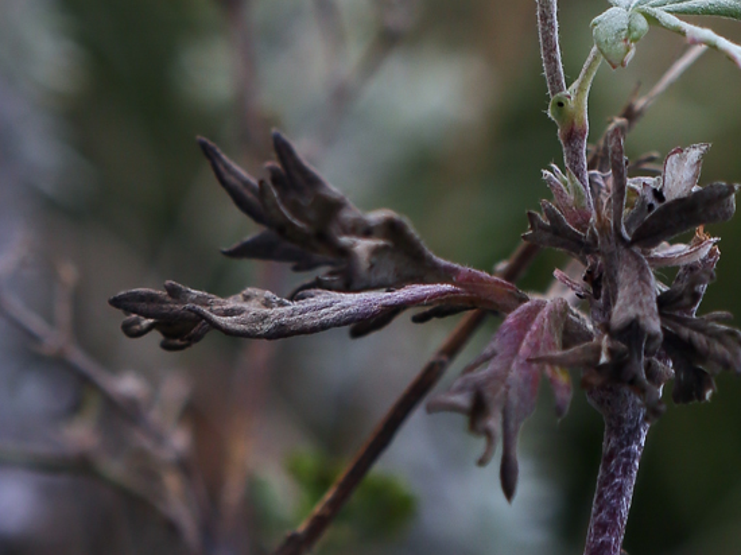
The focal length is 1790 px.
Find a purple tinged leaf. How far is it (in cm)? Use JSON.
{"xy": [511, 380], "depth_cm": 13.1}
